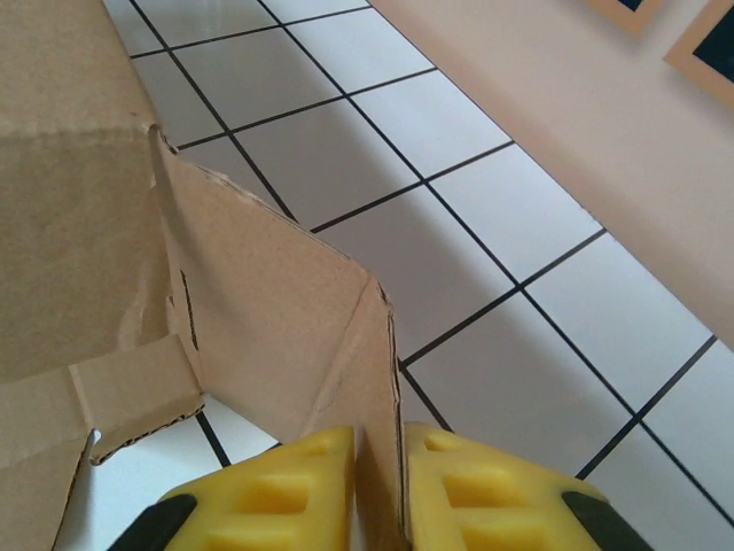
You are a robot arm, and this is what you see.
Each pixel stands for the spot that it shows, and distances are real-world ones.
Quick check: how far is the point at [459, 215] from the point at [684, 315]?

I get 0.167 metres.

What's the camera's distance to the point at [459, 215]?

The camera is 0.313 metres from the point at [459, 215].

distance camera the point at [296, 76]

It's 0.357 metres away.

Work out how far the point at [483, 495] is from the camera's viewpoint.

0.071 metres.

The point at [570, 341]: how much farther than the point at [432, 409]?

The gap is 0.038 metres.

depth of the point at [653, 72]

0.278 metres, roughly.

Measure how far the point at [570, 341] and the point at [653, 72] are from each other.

Estimated: 0.174 metres.

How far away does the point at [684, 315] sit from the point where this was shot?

Roughly 0.305 metres from the viewpoint.

